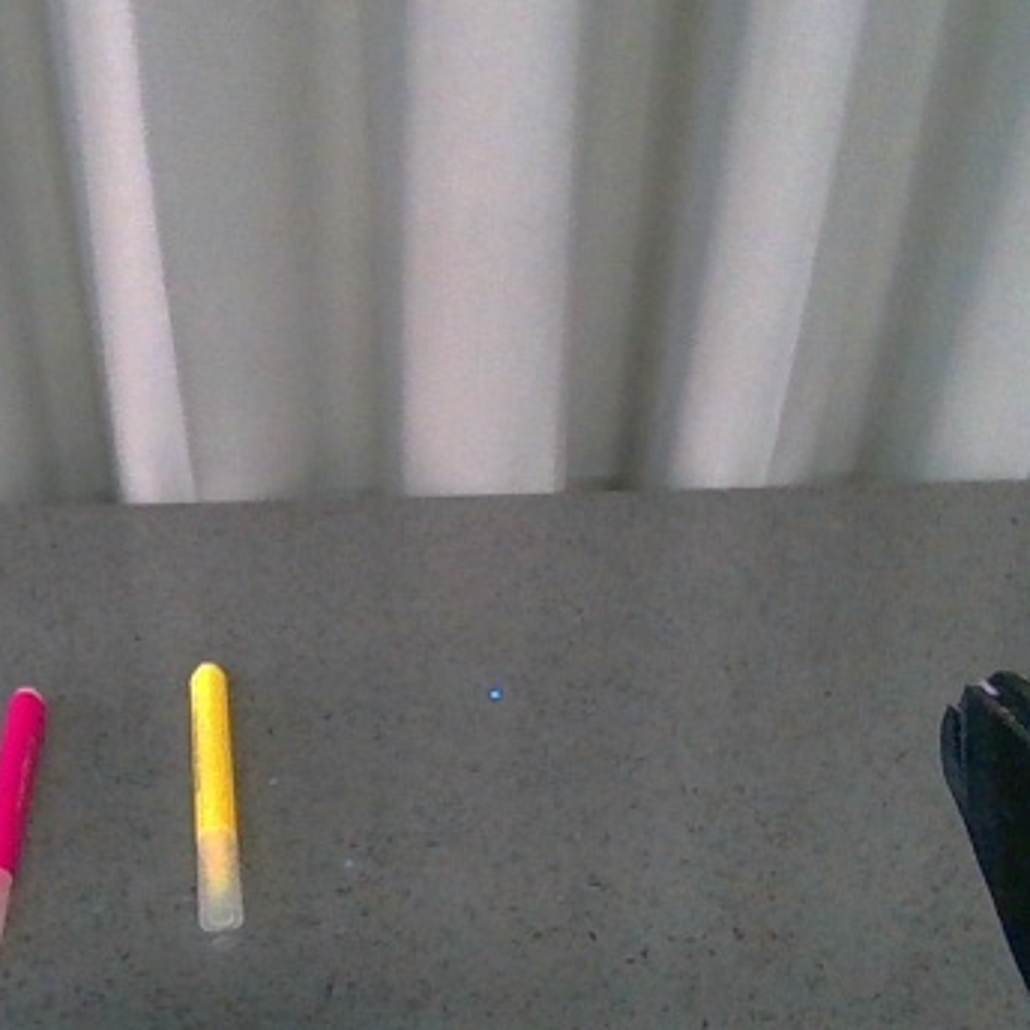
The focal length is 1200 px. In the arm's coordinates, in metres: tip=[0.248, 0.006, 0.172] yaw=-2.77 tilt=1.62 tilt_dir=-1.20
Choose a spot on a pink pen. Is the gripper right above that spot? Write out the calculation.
Pink pen: pixel (1, 821)
Going straight down, the gripper lands: below the picture
Gap right in the picture ≈ -0.145 m
Gap up in the picture ≈ 0.255 m
Picture right, in the arm's axes = (cos(yaw), sin(yaw)) = (cos(-2.77), sin(-2.77)) = (-0.932, -0.363)
Picture up, in the arm's axes = (-sin(yaw), cos(yaw)) = (0.363, -0.932)
Move = gap right × picture right + gap up × picture up = -0.145 × (-0.932, -0.363) + 0.255 × (0.363, -0.932) = (0.228, -0.185) m
Goal = tip + move = (0.248, 0.006) + (0.228, -0.185) = (0.476, -0.179) m
Distance to move = √(0.228² + (-0.185)²) = 0.294 m
Lined up (within 0.02 m)? 0.294 ≥ 0.02, so no
